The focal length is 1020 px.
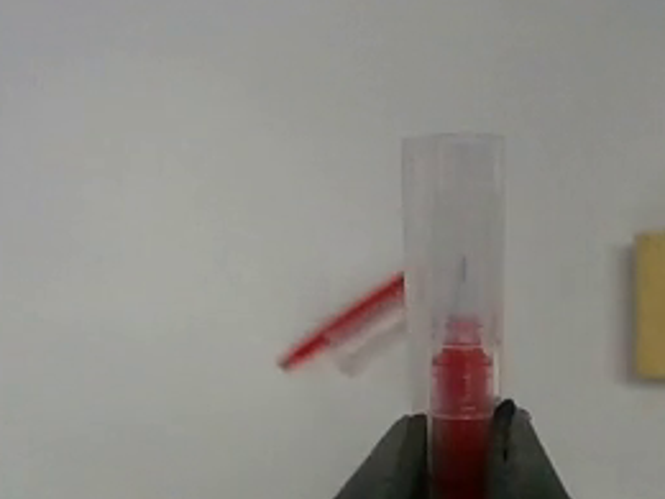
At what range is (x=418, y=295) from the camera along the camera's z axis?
23.9cm

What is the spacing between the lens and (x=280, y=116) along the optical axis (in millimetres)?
262

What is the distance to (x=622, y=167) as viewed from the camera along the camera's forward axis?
0.227 m

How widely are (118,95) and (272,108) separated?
0.147 feet

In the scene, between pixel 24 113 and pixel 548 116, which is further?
pixel 24 113

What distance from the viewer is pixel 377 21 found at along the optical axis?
256mm

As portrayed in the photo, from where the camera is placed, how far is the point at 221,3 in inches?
10.77

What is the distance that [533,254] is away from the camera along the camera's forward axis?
0.232m

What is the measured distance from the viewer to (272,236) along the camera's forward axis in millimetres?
259

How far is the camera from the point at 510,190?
0.236 metres

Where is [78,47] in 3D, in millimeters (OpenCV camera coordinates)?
(-67, -54, 289)

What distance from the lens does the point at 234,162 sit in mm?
266

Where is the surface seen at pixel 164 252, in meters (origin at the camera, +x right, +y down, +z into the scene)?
(-0.042, 0.001, 0.270)

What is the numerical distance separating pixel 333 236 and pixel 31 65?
102 mm

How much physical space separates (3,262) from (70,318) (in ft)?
0.087

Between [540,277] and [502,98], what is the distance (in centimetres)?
4.4

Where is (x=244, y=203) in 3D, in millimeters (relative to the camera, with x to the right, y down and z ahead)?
(-21, -11, 263)

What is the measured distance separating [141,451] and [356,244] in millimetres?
77
